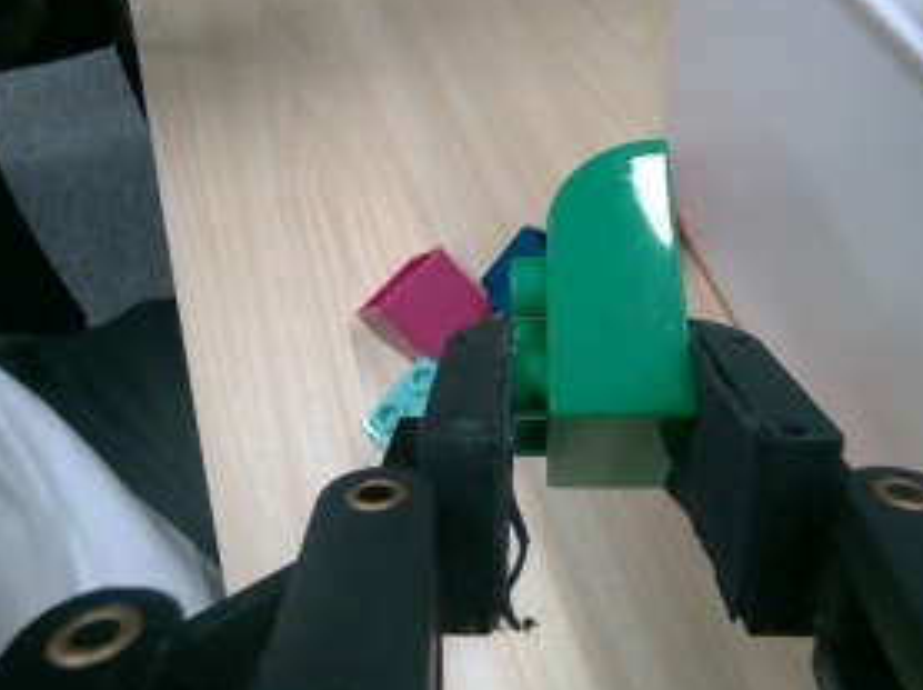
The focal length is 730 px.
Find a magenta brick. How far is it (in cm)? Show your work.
Position in the image: (428, 305)
Opposite edges: (391, 343), (462, 272)
Apparent span = sqrt((462 - 391)^2 + (343 - 272)^2) = 100 px
Real span ≈ 3.4 cm
Depth = focal length * real span / apparent span = 730 * 3.4 / 100 = 24.8 cm
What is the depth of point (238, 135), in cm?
33.3
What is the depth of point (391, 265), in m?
0.288
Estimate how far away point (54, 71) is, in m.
1.351
